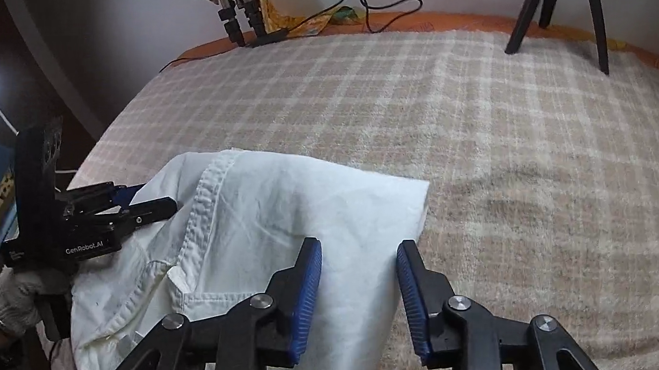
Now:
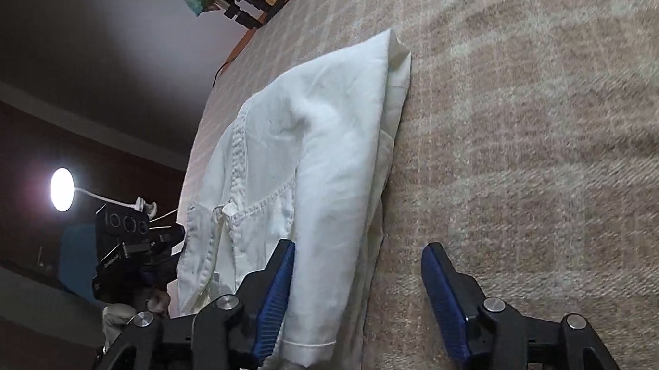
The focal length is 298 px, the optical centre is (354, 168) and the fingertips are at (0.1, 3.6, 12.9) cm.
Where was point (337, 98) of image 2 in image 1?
[357, 232]
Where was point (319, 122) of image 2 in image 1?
[329, 249]
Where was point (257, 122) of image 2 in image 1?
[241, 195]
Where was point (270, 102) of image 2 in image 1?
[266, 181]
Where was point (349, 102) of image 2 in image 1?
[374, 249]
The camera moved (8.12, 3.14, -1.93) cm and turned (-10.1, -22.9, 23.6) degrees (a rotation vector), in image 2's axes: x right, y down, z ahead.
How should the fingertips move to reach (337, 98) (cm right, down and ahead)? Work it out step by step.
In image 1: (357, 232)
Lens distortion: small
Without the rotation = (357, 232) rotated by (10.1, 22.9, -23.6) degrees = (496, 150)
Shift in x = 496 - 337 = 159 px
Pixels from centre = 496 - 354 = 142 px
Depth = (focal length * move right - pixels from centre * move ahead) / shift = (298 * 8.12 - 142 * (-1.93)) / 159 = (2419.76 - (-274.06)) / 159 = 2693.82 / 159 = 16.9 cm
Right of the camera = (x - centre x) * depth / focal length = (337 - 354) * 16.9 / 298 = -1.0 cm
Down from the camera = (y - centre y) * depth / focal length = (98 - 168) * 16.9 / 298 = -4.0 cm
From the fingertips = (right, down, depth) - fingertips = (-1.0, -4.0, 16.9) - (0.1, 3.6, 12.9) = (-1.1, -7.6, 4.0) cm
Between the fingers? no
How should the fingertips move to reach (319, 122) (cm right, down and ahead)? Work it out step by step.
In image 1: (329, 249)
Lens distortion: small
Without the rotation = (329, 249) rotated by (10.1, 22.9, -23.6) degrees = (473, 177)
Shift in x = 473 - 319 = 154 px
Pixels from centre = 473 - 354 = 119 px
Depth = (focal length * move right - pixels from centre * move ahead) / shift = (298 * 8.12 - 119 * (-1.93)) / 154 = (2419.76 - (-229.67)) / 154 = 2649.43 / 154 = 17.2 cm
Right of the camera = (x - centre x) * depth / focal length = (319 - 354) * 17.2 / 298 = -2.0 cm
Down from the camera = (y - centre y) * depth / focal length = (122 - 168) * 17.2 / 298 = -2.7 cm
From the fingertips = (right, down, depth) - fingertips = (-2.0, -2.7, 17.2) - (0.1, 3.6, 12.9) = (-2.1, -6.3, 4.3) cm
Between the fingers? no
